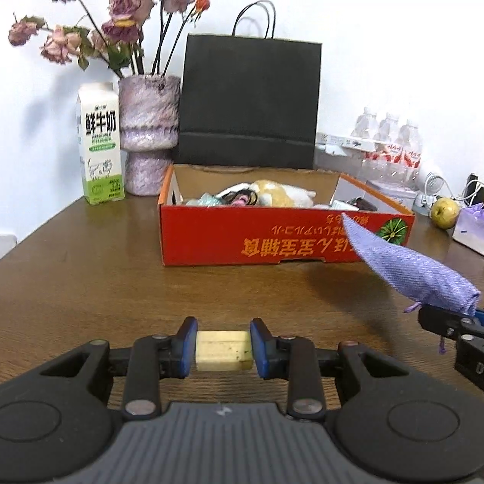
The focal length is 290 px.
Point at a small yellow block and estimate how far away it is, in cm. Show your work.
Position in the image: (221, 350)
Edge pixels: (223, 330), (224, 371)
Size in the image = √((224 - 223)² + (371 - 330)²) = 41 px
Physical size ≈ 1.9 cm
Distance = focal length · physical size / size in the image = 290 · 1.9 / 41 = 13.4 cm
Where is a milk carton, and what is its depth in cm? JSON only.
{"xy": [97, 98], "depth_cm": 42.0}
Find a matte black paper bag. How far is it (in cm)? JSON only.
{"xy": [250, 94], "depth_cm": 45.5}
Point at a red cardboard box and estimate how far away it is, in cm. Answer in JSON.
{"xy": [195, 235], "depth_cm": 29.3}
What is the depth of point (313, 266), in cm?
32.4
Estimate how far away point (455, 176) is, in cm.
59.2
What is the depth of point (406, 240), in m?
0.334
